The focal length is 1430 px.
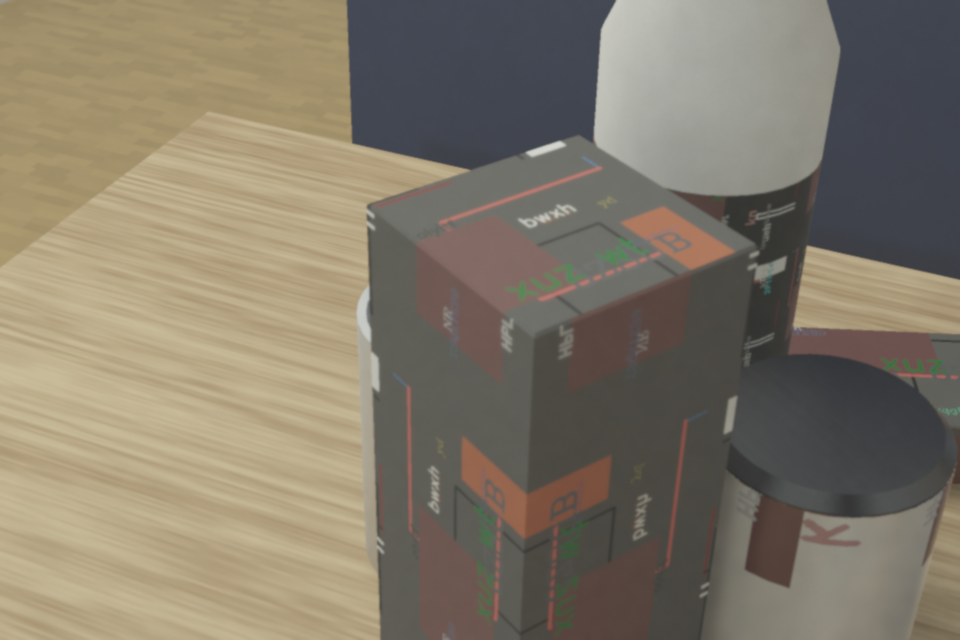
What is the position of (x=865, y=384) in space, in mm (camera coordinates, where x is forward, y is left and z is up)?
(435, -117, -20)

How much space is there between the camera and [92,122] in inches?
101.00

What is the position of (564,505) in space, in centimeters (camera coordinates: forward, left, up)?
(35.6, -2.1, -4.6)

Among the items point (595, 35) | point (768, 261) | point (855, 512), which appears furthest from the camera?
point (595, 35)

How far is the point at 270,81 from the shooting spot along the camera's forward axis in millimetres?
2718

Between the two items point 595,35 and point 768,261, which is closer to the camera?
point 768,261

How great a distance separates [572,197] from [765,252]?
0.118 m

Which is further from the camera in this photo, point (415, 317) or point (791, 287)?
point (791, 287)

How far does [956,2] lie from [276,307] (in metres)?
0.431

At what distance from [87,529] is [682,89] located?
27.6cm

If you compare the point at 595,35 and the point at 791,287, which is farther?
the point at 595,35

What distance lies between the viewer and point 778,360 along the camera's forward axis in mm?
444

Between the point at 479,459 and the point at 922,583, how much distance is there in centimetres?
15.7

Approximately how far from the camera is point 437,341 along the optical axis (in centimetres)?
35.7

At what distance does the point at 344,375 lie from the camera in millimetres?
617

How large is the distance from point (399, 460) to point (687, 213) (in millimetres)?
106

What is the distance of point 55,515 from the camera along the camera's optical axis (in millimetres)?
541

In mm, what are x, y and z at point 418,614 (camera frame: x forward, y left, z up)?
(424, 18, -87)

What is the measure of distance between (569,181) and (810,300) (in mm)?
325

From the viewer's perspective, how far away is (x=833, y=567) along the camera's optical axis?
40.3cm

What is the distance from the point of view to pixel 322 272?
0.684 meters

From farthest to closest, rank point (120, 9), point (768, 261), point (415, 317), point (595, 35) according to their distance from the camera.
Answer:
point (120, 9), point (595, 35), point (768, 261), point (415, 317)

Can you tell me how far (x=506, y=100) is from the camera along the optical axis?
965 millimetres
